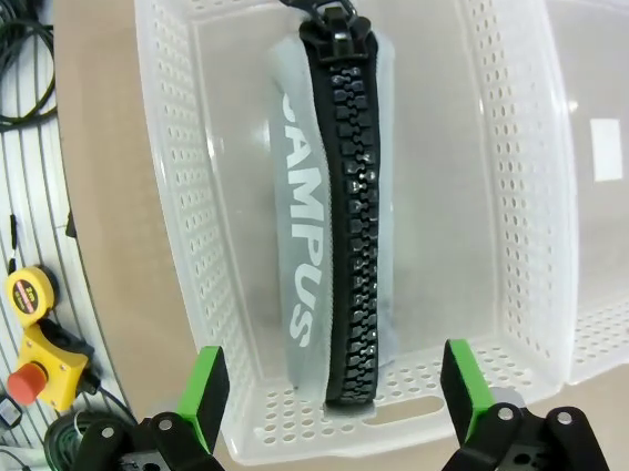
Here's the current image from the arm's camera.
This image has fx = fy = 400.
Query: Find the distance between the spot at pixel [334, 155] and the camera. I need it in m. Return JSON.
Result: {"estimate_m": 0.168}
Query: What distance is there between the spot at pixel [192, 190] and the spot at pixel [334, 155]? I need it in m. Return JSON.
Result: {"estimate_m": 0.091}
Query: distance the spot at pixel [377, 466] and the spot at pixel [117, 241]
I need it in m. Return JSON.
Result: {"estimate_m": 0.275}
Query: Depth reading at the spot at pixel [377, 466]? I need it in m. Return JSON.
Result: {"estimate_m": 0.302}
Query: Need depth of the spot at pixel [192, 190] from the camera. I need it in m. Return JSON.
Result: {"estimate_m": 0.217}
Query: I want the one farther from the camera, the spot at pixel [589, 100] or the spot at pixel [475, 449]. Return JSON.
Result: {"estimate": "spot at pixel [589, 100]"}
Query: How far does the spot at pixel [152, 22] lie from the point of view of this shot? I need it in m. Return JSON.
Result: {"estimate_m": 0.176}
